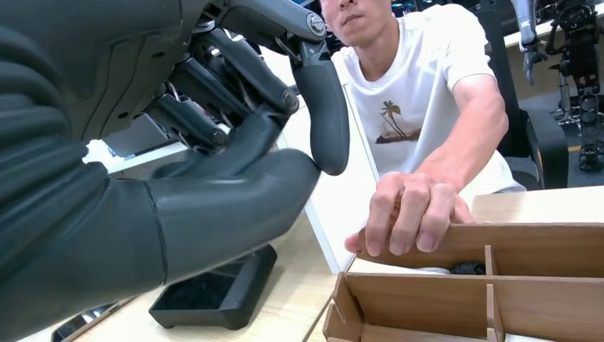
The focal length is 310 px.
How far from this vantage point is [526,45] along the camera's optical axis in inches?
63.81

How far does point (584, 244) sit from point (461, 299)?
0.243 feet

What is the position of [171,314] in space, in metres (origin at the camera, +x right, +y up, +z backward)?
(-0.186, -0.200, -0.435)

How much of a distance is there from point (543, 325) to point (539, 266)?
0.034m

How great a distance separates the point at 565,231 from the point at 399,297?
0.350 feet

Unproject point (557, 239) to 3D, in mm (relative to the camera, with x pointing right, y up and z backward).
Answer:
(150, -39, -179)

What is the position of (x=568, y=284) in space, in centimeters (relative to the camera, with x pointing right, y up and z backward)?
(14.0, -5.8, -16.0)

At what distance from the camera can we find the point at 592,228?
0.168 meters

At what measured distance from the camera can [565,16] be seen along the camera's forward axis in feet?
4.790

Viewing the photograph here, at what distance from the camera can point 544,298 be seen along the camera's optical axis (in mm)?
169

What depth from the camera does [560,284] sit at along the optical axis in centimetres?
16.2

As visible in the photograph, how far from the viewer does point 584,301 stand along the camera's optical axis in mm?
160

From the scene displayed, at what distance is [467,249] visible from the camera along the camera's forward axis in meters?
0.209

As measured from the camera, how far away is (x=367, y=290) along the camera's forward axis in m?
0.227

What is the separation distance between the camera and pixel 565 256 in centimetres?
18.0

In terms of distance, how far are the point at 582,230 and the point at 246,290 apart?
0.349 metres
